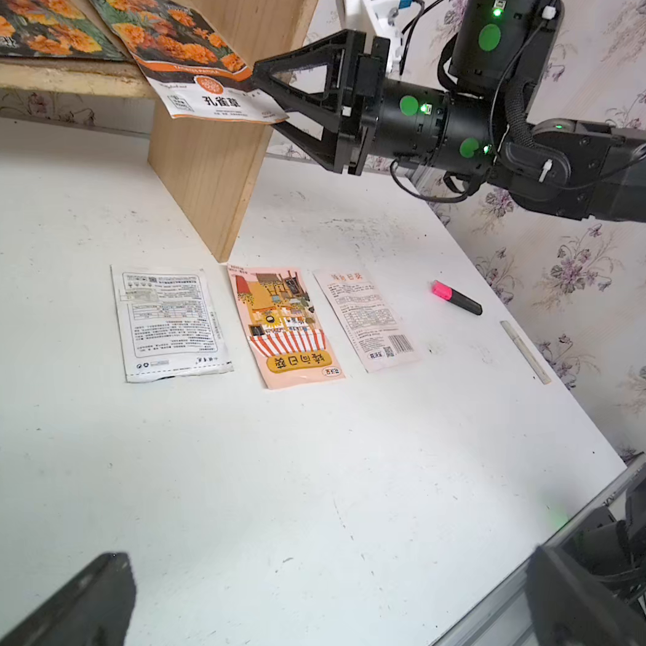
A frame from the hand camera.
Checking the pink marker against the white printed packet at (173, 341), the farther from the camera turns out to be the pink marker.
The width of the white printed packet at (173, 341) is 0.10 m.
